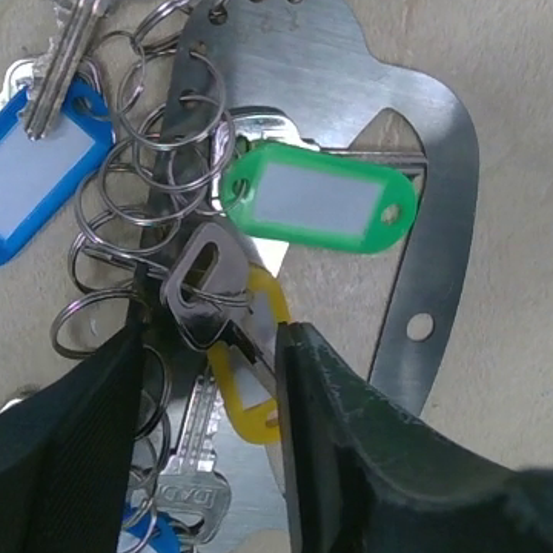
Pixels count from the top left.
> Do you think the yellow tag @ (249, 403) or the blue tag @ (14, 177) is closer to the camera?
The blue tag is closer.
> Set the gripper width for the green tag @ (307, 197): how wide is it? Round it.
2 cm, roughly.
